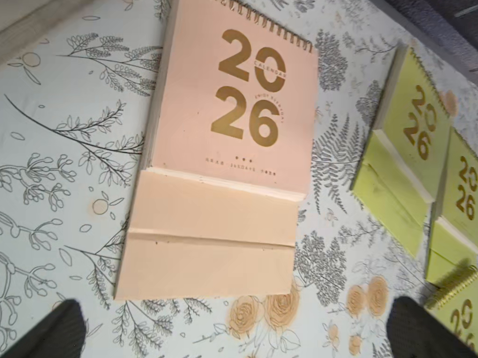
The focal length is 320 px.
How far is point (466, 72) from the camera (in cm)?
60.3
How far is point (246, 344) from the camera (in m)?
0.248
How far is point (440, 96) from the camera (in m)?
0.494
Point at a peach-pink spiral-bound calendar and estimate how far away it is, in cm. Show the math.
Location: (223, 180)
Opposite edges: (202, 295), (256, 11)
Span in pixels = √((256 − 202)² + (295 − 11)²) = 289 px
True span ≈ 21.4 cm
Depth = focal length × true span / span in pixels = 320 × 21.4 / 289 = 23.7 cm
